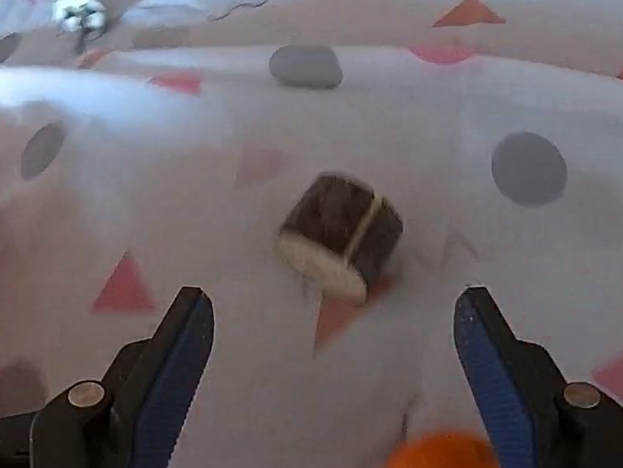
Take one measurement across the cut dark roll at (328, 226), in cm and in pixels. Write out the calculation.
True span ~ 3.3 cm
Edges: (296, 203), (385, 268)
Apparent span = sqrt((385 - 296)**2 + (268 - 203)**2) = 110 px
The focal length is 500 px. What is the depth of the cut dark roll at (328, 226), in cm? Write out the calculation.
Distance from the camera = focal length * true span / apparent span = 500 * 3.3 / 110 = 15.0 cm
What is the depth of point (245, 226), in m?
0.179
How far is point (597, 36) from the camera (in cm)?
21.2
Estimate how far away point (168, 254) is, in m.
0.175
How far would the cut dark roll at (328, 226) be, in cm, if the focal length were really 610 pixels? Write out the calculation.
Distance from the camera = focal length * true span / apparent span = 610 * 3.3 / 110 = 18.3 cm
